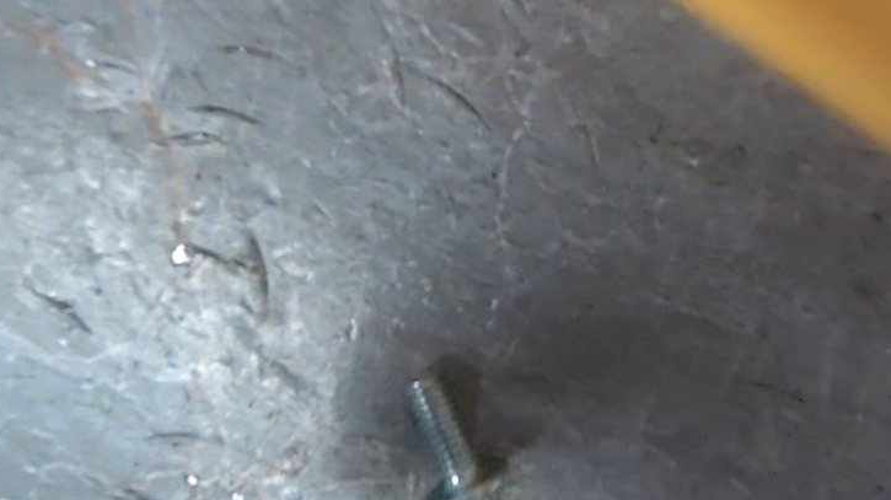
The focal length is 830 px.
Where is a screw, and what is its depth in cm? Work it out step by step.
Location: (471, 477)
Endpoints: (406, 399), (475, 496)
Apparent size = √((475 − 406)² + (496 − 399)²) = 119 px
Actual size ≈ 1.5 cm
Depth = focal length × actual size ÷ apparent size = 830 × 1.5 ÷ 119 = 10.5 cm
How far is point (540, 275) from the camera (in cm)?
10.6
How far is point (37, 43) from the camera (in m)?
0.106
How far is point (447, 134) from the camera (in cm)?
10.3
